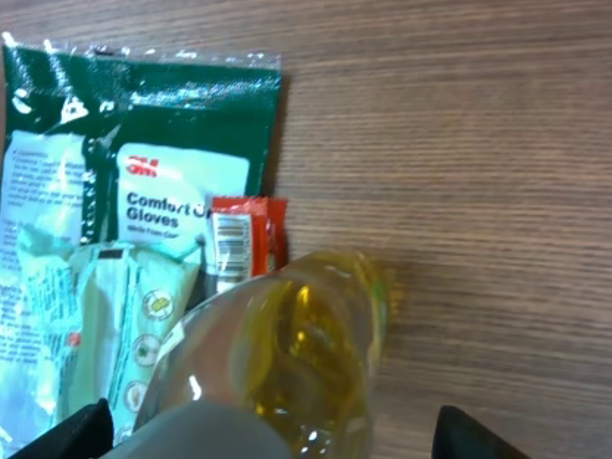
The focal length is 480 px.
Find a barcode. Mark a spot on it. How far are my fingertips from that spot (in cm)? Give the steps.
Where the fingertips would meet: at (270, 428), depth ≈ 9.5 cm
Barcode: at (233, 225), depth ≈ 20.1 cm
Ahead = object depth - fingertip depth = 20.1 - 9.5 = 10.6 cm
Right of the fingertips ≈ -1.6 cm
Down from the fingertips ≈ -4.6 cm
Distance = √(ahead² + right² + down²) = √(10.6² + (-1.6)² + (-4.6)²) = 11.7 cm
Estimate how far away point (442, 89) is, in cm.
19.1
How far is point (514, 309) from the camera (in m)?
0.19
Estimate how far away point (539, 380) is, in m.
0.19
